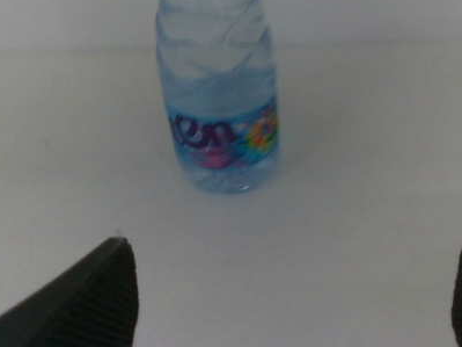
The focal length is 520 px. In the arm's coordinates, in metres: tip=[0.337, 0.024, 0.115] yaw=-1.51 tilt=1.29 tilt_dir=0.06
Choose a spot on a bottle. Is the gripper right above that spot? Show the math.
Bottle: at (214, 47)
Where the gripper would land: below the picture
Gap right in the picture ≈ -0.034 m
Gap up in the picture ≈ 0.155 m
Picture right, in the arm's axes = (cos(yaw), sin(yaw)) = (cos(-1.51), sin(-1.51)) = (0.061, -0.998)
Picture up, in the arm's axes = (-sin(yaw), cos(yaw)) = (0.998, 0.061)
Move = gap right × picture right + gap up × picture up = -0.034 × (0.061, -0.998) + 0.155 × (0.998, 0.061) = (0.153, 0.043) m
Goal = tip + move = (0.337, 0.024) + (0.153, 0.043) = (0.490, 0.067) m
Length of the move = √(0.153² + 0.043²) = 0.159 m
Lined up (within 0.02 m)? 0.159 ≥ 0.02, so no
